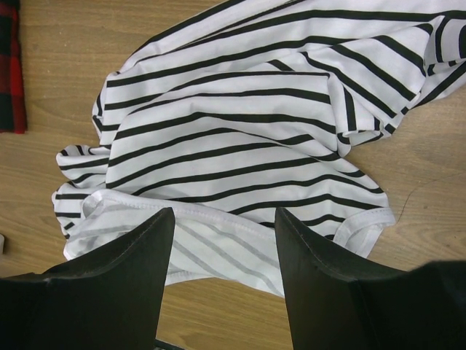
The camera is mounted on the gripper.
What is the lateral distance, with direction, from the gripper tips to the cloth at (x=234, y=116)? (in centimeters)

Right 0.6 cm.

How far should the end effector advance along its axis to be level with the cloth at (x=234, y=116)? (in centimeters)

7.3 cm.

